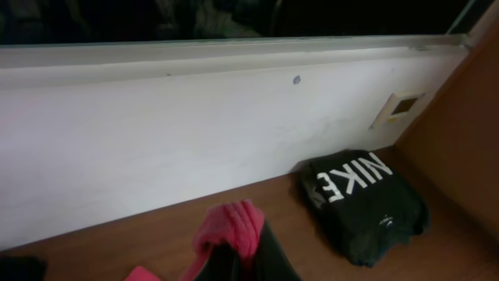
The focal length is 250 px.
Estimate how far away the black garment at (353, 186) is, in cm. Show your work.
Physical span ~ 26.8 cm
Edges: (332, 154), (392, 245)
Apparent span = sqrt((392 - 332)**2 + (245 - 154)**2) = 109 px
Distance from the camera = focal length * physical span / apparent span = 250 * 26.8 / 109 = 61.5 cm
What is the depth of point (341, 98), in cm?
58.7
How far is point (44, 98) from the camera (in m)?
0.321
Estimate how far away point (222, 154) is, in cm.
55.4
